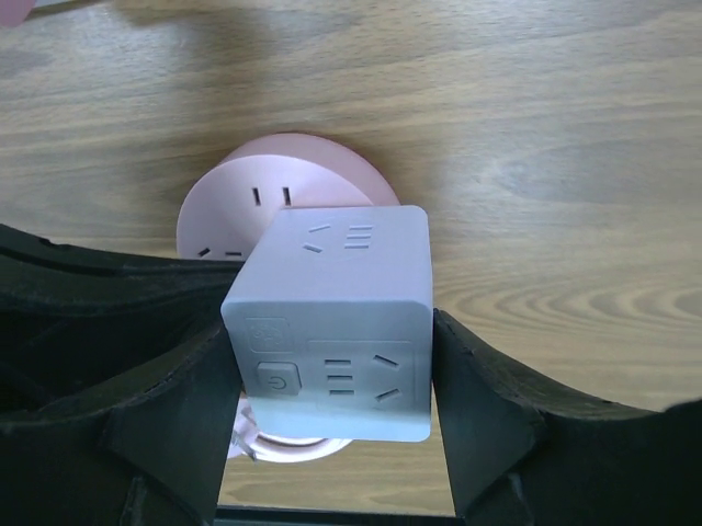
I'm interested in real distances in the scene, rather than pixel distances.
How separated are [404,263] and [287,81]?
0.10 meters

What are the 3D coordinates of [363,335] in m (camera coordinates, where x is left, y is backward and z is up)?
(-0.003, -0.118, -0.019)

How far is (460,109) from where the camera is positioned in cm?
18.0

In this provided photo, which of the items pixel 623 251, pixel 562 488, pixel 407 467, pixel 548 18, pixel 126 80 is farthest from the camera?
pixel 407 467

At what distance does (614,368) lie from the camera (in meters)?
0.24

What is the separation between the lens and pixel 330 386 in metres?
0.13

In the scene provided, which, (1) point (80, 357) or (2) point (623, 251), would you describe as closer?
(1) point (80, 357)

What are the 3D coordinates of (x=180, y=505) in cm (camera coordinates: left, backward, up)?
(3.7, -9.1, -5.1)

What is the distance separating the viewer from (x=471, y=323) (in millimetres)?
233

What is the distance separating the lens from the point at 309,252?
0.14 m

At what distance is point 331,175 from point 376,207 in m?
0.02

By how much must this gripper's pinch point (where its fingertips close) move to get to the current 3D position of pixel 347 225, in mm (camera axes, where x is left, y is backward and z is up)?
(-3, -2, 33)

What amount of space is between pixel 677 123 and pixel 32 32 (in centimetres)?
26.9

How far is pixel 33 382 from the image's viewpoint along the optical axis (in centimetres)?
10.7

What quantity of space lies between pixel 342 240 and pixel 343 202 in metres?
0.03

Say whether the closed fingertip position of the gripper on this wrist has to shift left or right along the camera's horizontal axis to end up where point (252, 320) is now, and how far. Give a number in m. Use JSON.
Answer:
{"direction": "left", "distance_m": 0.022}

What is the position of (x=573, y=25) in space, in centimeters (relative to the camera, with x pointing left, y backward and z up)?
(-8.3, -16.2, 9.1)

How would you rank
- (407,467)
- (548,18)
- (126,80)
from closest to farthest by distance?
(548,18), (126,80), (407,467)

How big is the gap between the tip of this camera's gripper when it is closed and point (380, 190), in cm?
6.1

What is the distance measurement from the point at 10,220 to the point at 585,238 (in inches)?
11.42

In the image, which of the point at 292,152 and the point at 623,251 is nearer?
the point at 292,152

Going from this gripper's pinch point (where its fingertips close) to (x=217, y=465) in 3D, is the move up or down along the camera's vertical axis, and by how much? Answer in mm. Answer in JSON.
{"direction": "down", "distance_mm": 34}

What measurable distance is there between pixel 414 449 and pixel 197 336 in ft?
0.70

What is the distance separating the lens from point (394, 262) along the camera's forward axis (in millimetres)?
127

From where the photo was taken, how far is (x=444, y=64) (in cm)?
17.2

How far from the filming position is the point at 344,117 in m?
0.19
